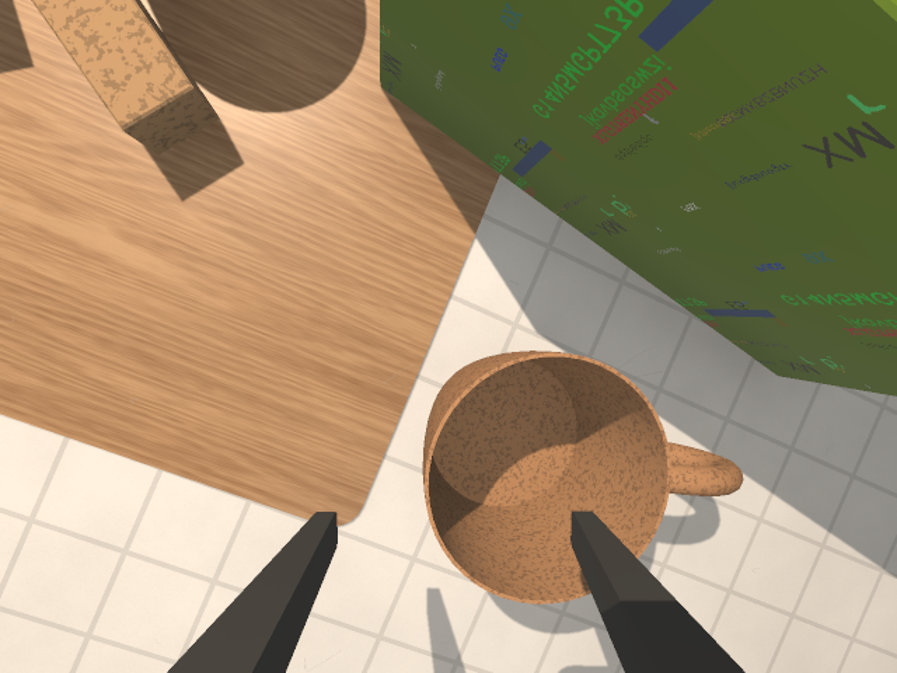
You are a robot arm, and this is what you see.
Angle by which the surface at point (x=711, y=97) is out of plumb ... 0 degrees
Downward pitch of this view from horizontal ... 82 degrees
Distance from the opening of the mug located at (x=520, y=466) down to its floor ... 0.058m
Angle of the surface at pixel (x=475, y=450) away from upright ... 90 degrees
